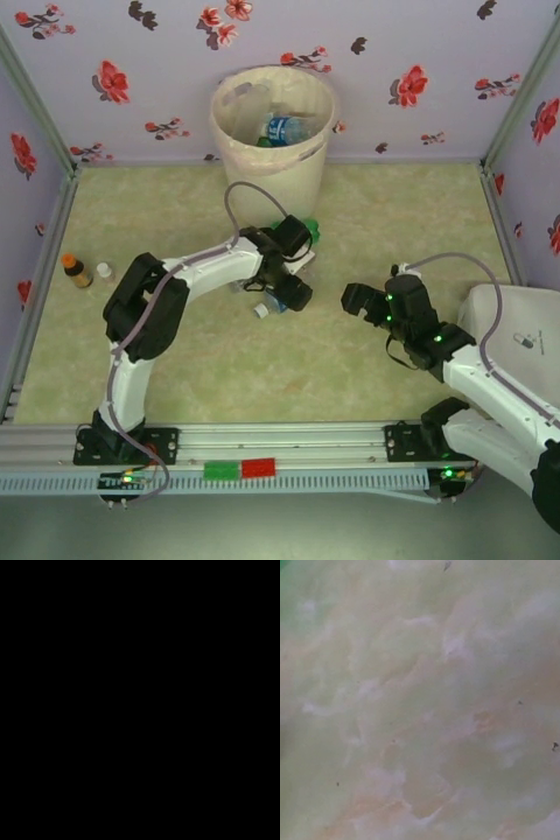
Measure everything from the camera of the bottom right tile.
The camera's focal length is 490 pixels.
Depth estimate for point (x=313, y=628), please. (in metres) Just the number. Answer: 0.269
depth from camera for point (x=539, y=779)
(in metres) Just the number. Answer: 0.193
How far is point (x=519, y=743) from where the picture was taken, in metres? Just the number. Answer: 0.201
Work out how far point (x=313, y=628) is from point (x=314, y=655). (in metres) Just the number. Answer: 0.018
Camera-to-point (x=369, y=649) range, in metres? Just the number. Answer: 0.248
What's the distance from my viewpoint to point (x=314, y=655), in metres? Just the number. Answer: 0.261
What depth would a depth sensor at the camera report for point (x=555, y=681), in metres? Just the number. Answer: 0.205
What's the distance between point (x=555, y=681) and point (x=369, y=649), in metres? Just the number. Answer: 0.093
